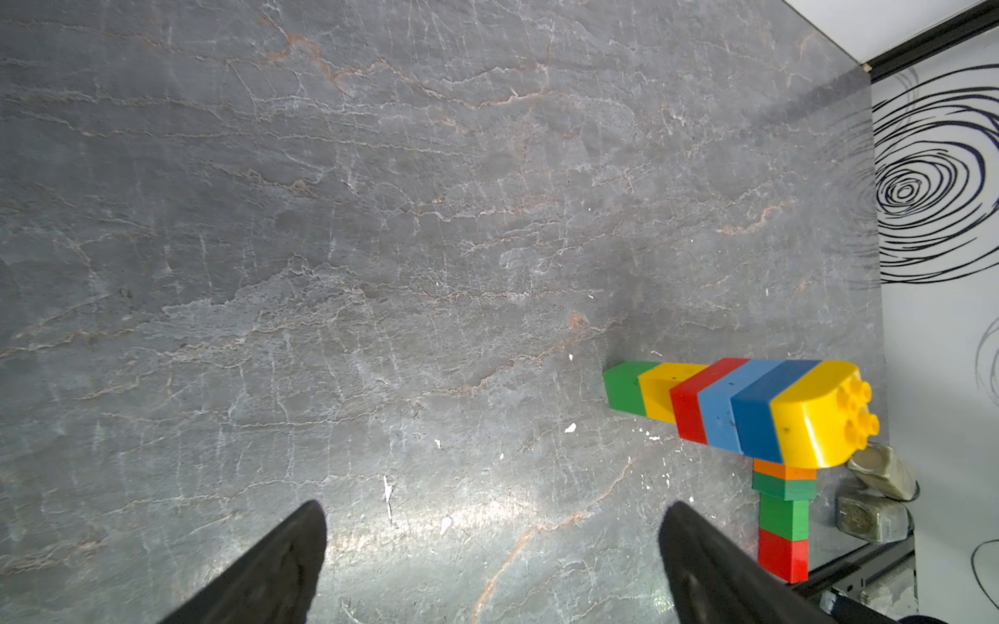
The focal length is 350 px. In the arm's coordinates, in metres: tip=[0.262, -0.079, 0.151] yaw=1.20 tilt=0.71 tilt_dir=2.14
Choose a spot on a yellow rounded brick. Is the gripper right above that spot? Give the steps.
Yellow rounded brick: pixel (823, 421)
Spot straight below the gripper: (394, 419)
Gap right in the image ≈ 0.170 m
Gap up in the image ≈ 0.009 m
Image right, in the arm's axes = (cos(yaw), sin(yaw)) = (cos(1.20), sin(1.20)) = (0.362, 0.932)
Image up, in the arm's axes = (-sin(yaw), cos(yaw)) = (-0.932, 0.362)
Move = gap right × image right + gap up × image up = 0.170 × (0.362, 0.932) + 0.009 × (-0.932, 0.362) = (0.053, 0.162) m
Target = tip + move = (0.262, -0.079) + (0.053, 0.162) = (0.315, 0.083) m
Length of the move = √(0.053² + 0.162²) = 0.170 m
Lined up (within 0.02 m)? 0.170 ≥ 0.02, so no
